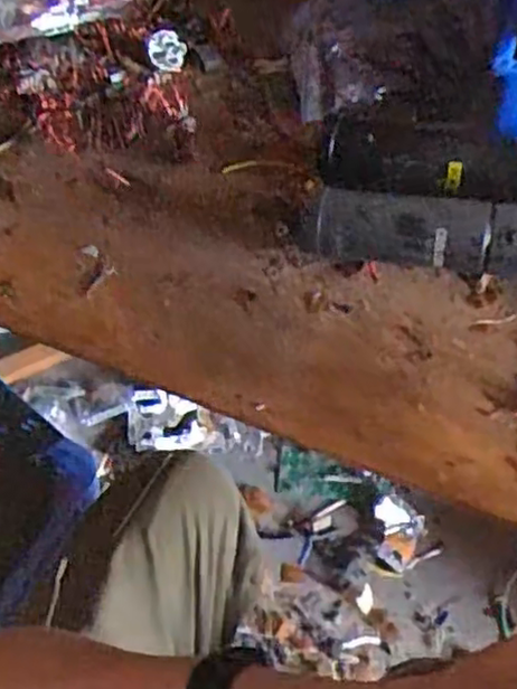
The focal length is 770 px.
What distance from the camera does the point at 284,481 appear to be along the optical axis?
131.5 cm

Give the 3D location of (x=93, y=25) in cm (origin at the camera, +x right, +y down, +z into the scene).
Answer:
(-16.2, -31.5, 74.1)

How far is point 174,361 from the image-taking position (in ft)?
1.861

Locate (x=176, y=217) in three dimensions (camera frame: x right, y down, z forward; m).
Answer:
(-0.072, -0.112, 0.671)

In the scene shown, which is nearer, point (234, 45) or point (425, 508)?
point (234, 45)

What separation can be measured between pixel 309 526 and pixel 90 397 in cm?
45.6

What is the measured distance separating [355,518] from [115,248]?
78.3 centimetres

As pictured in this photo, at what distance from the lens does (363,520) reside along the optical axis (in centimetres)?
127.0

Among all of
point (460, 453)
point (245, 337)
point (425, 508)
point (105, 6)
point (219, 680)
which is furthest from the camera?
point (425, 508)

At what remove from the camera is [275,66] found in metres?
0.761

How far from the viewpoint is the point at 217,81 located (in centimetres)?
75.3

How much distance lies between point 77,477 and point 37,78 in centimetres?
47.0

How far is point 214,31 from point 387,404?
45.4 centimetres

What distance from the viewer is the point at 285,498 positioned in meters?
1.312

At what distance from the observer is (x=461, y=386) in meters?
0.562

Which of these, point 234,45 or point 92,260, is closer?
point 92,260

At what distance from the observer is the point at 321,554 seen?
1265mm

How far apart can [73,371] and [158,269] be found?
833mm

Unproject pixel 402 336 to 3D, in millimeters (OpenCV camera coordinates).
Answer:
(107, -6, 584)

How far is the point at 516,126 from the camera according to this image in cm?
61.3

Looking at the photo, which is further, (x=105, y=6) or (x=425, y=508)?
(x=425, y=508)

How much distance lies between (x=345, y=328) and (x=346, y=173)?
153mm

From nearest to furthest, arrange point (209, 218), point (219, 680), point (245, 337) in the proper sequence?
1. point (219, 680)
2. point (245, 337)
3. point (209, 218)
